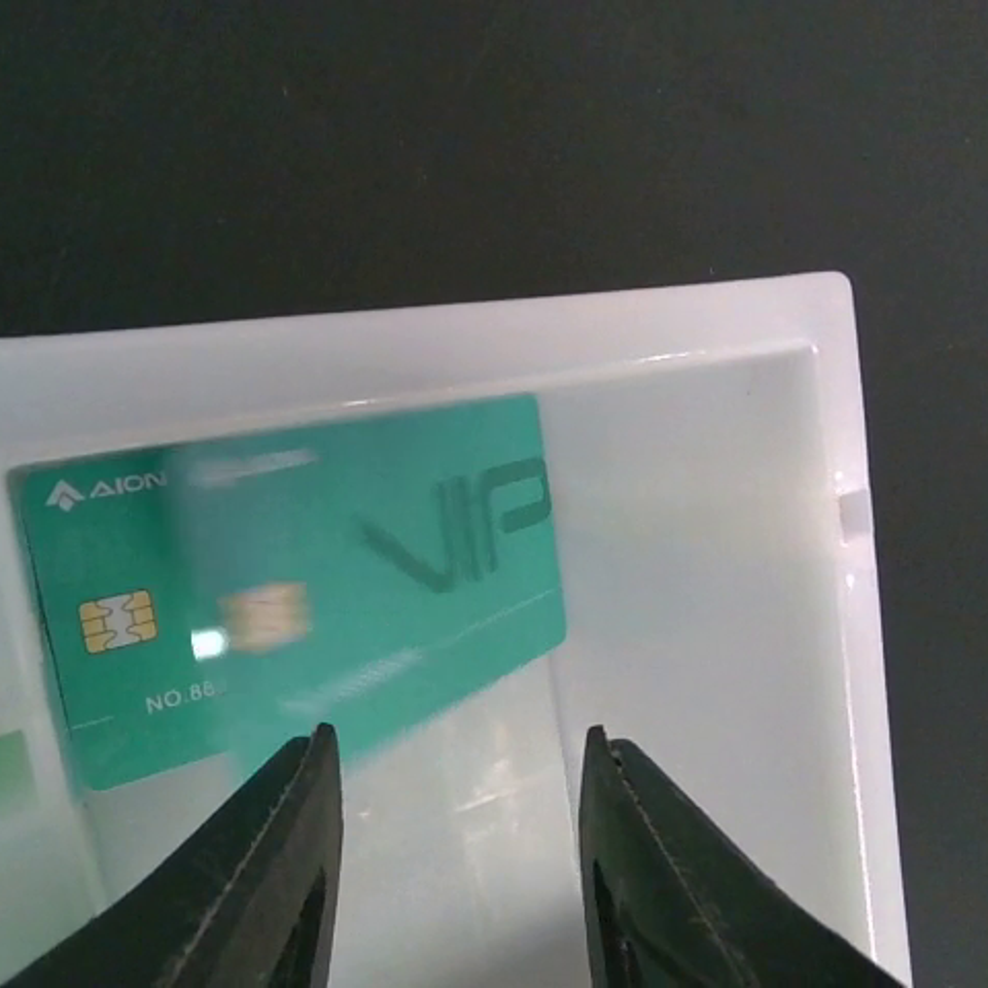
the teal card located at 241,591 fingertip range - 0.06m
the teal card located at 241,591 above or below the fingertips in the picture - above
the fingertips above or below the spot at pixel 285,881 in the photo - above
